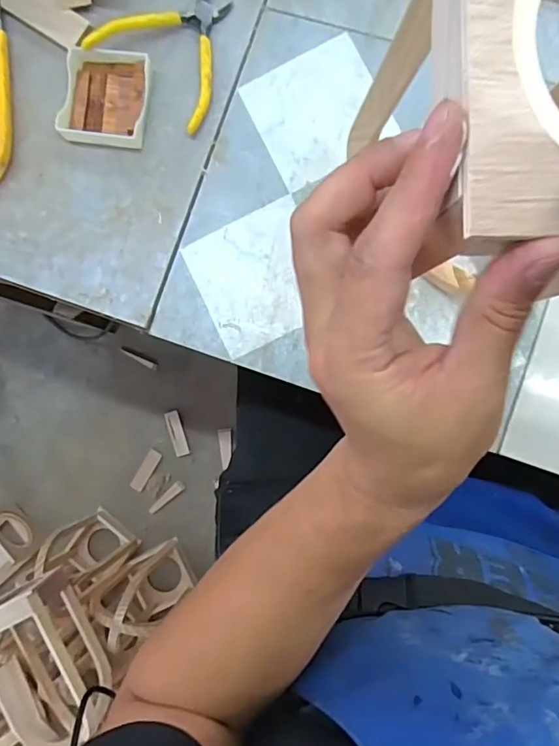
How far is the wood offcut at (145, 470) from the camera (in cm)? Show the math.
Endpoints: (158, 451), (134, 490)
Actual size: about 10.4 cm
Size in the image = sqrt((158 - 134)^2 + (490 - 451)^2) = 46 px
Focal length: about 510 px
Depth = focal length * actual size / size in the image = 510 * 10.4 / 46 = 115.3 cm
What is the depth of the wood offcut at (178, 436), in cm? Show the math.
Endpoints: (170, 411), (184, 456)
Actual size: about 10.6 cm
Size in the image = sqrt((184 - 170)^2 + (456 - 411)^2) = 47 px
Depth = focal length * actual size / size in the image = 510 * 10.6 / 47 = 115.0 cm
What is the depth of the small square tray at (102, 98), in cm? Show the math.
Endpoints: (111, 50), (98, 145)
Actual size: about 8.3 cm
Size in the image = sqrt((111 - 98)^2 + (145 - 50)^2) = 96 px
Depth = focal length * actual size / size in the image = 510 * 8.3 / 96 = 44.1 cm
